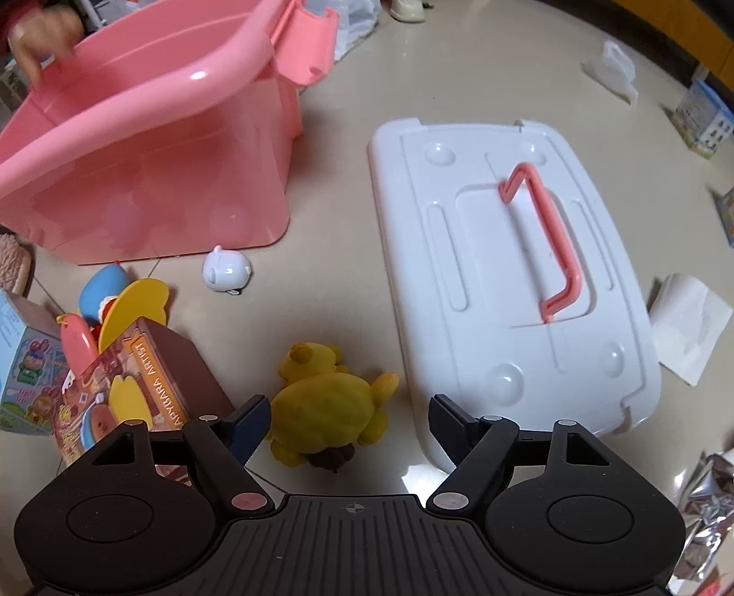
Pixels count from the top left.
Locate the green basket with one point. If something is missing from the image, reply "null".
null
At which pixel can you see the pink bin, and how far away, in centimeters? If something is missing from the image, reply "null".
x=152, y=151, 12.4 cm
